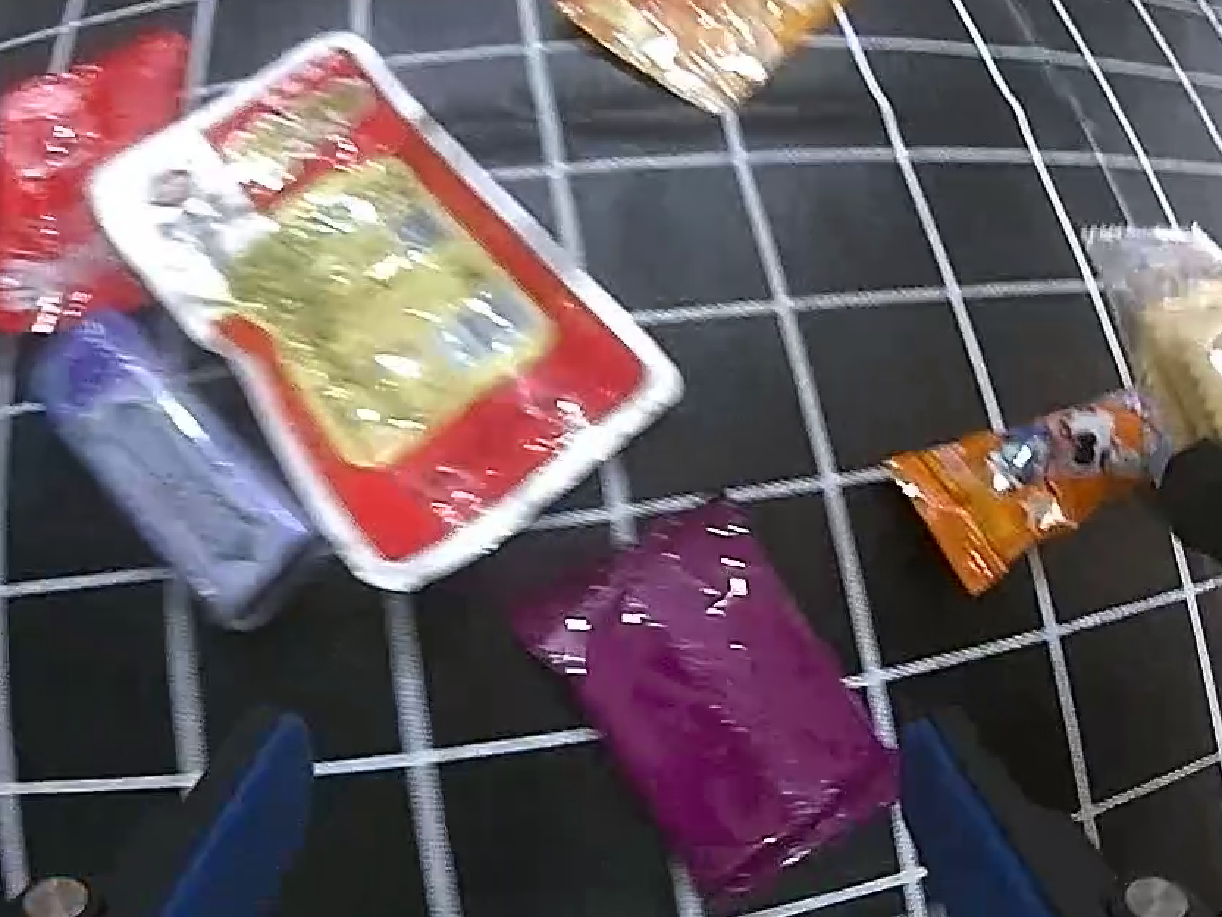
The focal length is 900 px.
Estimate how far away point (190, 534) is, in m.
0.172
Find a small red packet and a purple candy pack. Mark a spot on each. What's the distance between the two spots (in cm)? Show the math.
Small red packet: pixel (52, 265), depth ≈ 20.0 cm
Purple candy pack: pixel (688, 650), depth ≈ 18.9 cm
Gap across the image ≈ 18.7 cm
Depth gap = 20.0 - 18.9 = 1.1 cm
Straight-line distance = √(gap across the image² + depth gap²) = √(18.7² + 1.1²) = 18.7 cm
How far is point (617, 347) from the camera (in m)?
0.208
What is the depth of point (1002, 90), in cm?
26.1
